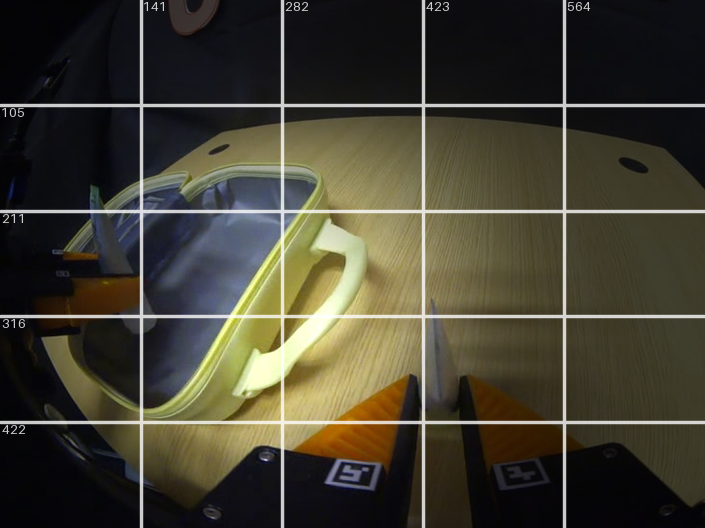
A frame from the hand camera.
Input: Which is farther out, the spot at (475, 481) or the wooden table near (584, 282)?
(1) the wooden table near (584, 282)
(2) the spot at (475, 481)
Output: (1)
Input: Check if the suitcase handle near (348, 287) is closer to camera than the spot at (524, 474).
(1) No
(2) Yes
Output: (1)
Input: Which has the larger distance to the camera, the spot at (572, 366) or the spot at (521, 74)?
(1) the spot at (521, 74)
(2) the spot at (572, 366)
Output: (1)
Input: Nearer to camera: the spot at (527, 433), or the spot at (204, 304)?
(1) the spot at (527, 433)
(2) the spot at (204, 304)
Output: (1)
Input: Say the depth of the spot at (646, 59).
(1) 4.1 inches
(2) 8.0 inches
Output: (2)
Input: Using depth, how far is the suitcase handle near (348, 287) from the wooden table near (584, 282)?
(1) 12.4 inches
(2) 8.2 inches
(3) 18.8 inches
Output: (2)
